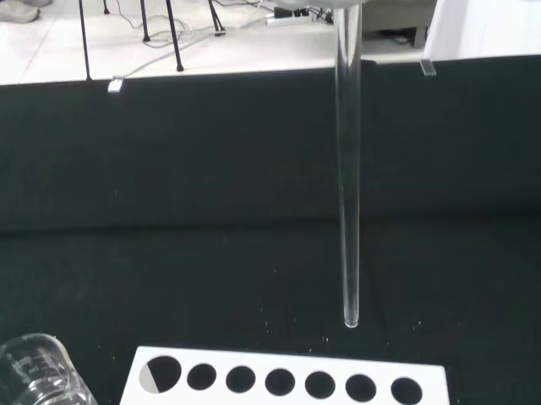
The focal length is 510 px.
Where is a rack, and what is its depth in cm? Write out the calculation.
Position in the image: (288, 380)
Edges: (128, 375), (445, 375)
Apparent size = 445 - 128 = 317 px
Physical size: about 23.0 cm
Depth = focal length * physical size / apparent size = 510 * 23.0 / 317 = 37.0 cm
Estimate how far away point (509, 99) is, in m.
0.765
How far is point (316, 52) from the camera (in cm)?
243.0
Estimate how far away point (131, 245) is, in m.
0.580
